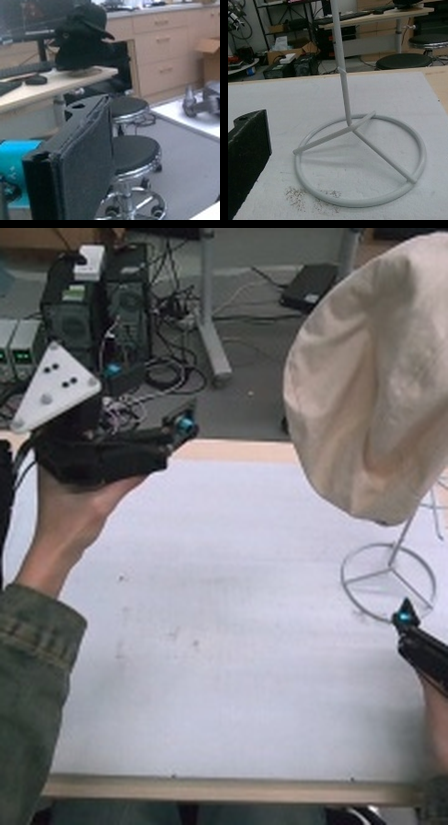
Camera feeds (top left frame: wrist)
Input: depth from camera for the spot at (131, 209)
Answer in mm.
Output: 1490
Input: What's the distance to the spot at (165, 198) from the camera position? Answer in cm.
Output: 172.2
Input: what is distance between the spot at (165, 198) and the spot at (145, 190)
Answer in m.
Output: 0.206
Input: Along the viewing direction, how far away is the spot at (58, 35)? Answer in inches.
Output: 65.1
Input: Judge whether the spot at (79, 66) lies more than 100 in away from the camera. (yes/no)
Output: no
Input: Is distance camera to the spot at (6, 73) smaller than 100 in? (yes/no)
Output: yes
